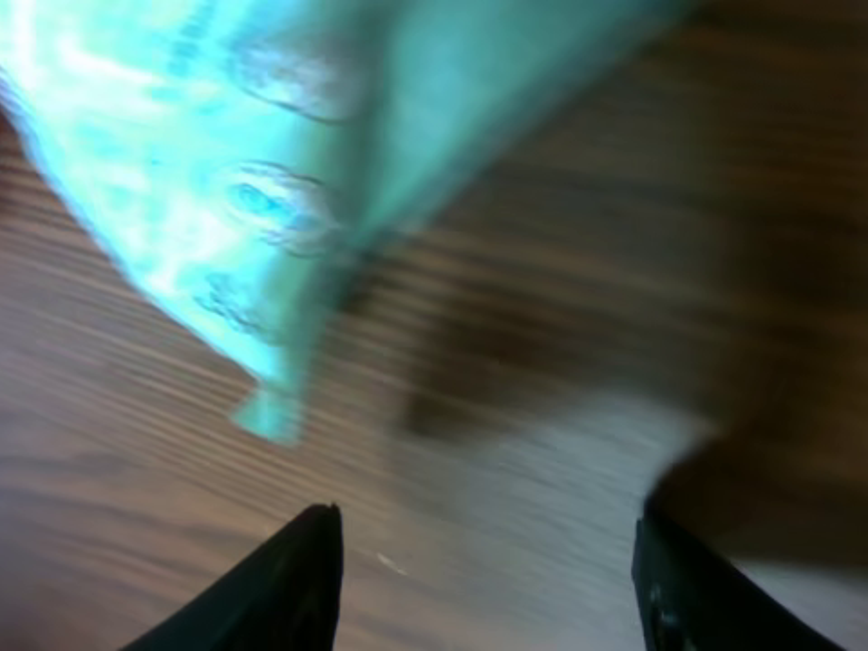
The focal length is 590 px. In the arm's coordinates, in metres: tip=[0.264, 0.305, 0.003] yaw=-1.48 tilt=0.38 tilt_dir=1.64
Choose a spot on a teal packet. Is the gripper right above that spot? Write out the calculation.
Teal packet: pixel (301, 129)
Spot straight below the gripper: (518, 492)
Offset right in the image ≈ -0.033 m
Offset up in the image ≈ 0.061 m
Image right, in the arm's axes = (cos(yaw), sin(yaw)) = (cos(-1.48), sin(-1.48)) = (0.091, -0.996)
Image up, in the arm's axes = (-sin(yaw), cos(yaw)) = (0.996, 0.091)
Move = offset right × image right + offset up × image up = -0.033 × (0.091, -0.996) + 0.061 × (0.996, 0.091) = (0.058, 0.038) m
Target = tip + move = (0.264, 0.305) + (0.058, 0.038) = (0.322, 0.343) m
Distance to move = √(0.058² + 0.038²) = 0.069 m
Lined up (within 0.02 m)? 0.069 ≥ 0.02, so no
